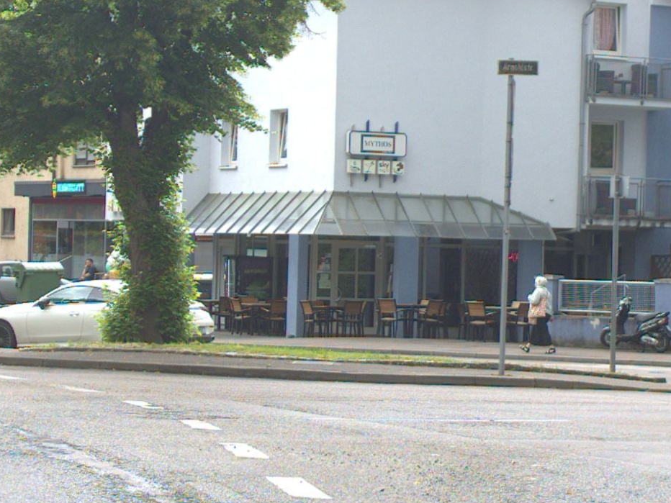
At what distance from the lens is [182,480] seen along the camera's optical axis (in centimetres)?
1640

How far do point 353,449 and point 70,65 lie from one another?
64.3 ft

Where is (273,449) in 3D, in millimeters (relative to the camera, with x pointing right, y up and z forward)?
(-481, -1540, 19297)

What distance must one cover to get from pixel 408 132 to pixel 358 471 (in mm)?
39604

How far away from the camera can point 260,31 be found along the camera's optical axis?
38705mm

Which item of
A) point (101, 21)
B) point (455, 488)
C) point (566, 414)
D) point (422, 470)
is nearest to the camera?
point (455, 488)

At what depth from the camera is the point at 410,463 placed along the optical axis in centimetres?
1862

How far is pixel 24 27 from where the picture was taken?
1460 inches

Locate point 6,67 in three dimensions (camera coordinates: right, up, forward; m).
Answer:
(-5.11, 2.84, 38.18)

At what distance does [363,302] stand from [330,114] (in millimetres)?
4431

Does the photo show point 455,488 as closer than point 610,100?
Yes

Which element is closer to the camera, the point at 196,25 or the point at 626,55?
the point at 196,25

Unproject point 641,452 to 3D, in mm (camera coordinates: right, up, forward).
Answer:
(2580, -1685, 20841)

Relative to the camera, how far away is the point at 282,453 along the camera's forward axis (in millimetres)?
19056

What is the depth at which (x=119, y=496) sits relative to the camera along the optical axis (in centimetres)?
1527

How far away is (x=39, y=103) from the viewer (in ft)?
128

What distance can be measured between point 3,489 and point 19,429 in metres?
5.34

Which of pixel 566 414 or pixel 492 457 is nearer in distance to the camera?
pixel 492 457

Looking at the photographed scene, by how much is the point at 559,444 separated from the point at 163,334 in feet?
58.8

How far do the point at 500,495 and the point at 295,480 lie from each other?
141cm

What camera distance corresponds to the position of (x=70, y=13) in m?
38.3

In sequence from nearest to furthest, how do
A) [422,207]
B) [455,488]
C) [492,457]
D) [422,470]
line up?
1. [455,488]
2. [422,470]
3. [492,457]
4. [422,207]

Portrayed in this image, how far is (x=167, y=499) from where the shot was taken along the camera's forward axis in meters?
15.4
